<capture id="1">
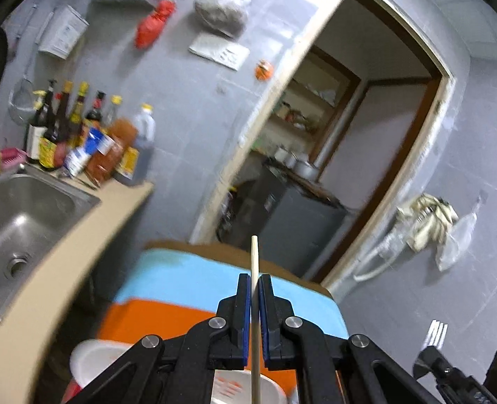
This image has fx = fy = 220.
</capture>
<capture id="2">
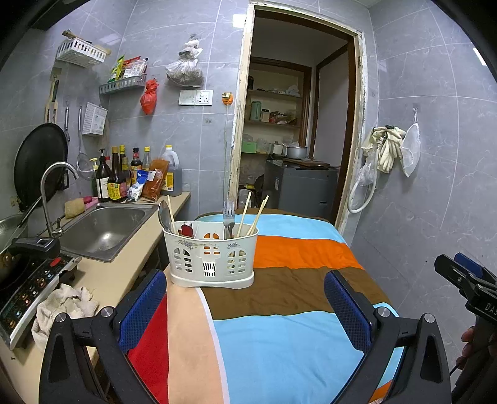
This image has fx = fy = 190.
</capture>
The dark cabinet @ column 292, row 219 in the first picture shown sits 48.5 inches from the camera.
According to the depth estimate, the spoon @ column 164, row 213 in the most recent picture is 13.6 inches from the camera.
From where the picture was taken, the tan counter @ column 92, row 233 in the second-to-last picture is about 14.3 inches away.
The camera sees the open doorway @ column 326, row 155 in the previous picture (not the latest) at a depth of 74.7 inches.
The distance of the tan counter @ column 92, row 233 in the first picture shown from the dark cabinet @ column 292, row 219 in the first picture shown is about 41.2 inches.
